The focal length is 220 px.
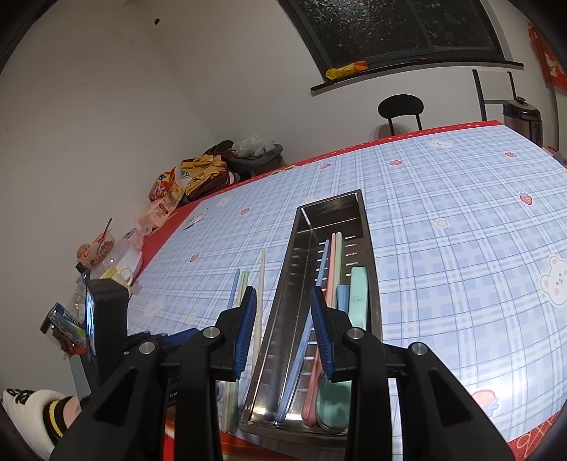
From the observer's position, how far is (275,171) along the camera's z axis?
2.156ft

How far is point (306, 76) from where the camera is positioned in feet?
3.288

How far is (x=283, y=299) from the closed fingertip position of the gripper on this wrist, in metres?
0.077

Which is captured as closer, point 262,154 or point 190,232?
point 190,232

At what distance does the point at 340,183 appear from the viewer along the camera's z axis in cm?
41.2

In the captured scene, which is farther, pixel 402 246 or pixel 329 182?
pixel 329 182

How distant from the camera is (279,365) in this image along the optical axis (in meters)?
0.167

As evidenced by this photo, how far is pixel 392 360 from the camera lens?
0.065 metres

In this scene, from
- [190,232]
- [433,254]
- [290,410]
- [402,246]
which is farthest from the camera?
[190,232]

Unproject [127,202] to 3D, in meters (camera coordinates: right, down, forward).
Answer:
(-0.709, -0.154, 0.812)

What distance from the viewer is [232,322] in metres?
0.086

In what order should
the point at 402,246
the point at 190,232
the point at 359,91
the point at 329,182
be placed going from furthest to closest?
the point at 359,91 → the point at 190,232 → the point at 329,182 → the point at 402,246

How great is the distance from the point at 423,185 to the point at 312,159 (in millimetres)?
367

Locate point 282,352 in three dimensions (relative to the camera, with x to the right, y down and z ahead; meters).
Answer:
(0.000, 0.104, 0.176)

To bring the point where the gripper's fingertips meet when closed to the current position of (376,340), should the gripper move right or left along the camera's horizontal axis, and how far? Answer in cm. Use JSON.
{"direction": "right", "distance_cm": 3.6}

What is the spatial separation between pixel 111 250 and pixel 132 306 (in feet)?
0.681

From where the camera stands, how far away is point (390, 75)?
846mm

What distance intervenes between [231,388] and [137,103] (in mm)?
1346

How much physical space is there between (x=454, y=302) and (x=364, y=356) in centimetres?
15.0

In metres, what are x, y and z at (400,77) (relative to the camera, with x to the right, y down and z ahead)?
(0.654, -0.878, 0.833)

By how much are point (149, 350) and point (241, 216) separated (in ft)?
1.468

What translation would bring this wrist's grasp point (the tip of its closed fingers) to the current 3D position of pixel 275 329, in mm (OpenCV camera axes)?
(-7, 45, 49)

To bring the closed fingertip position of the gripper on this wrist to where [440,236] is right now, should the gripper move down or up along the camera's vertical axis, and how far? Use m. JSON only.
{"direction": "up", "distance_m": 0.036}

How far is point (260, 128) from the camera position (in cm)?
127.6

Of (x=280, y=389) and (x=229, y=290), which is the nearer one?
(x=280, y=389)

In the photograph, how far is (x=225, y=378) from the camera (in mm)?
60

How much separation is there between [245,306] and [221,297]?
222 millimetres
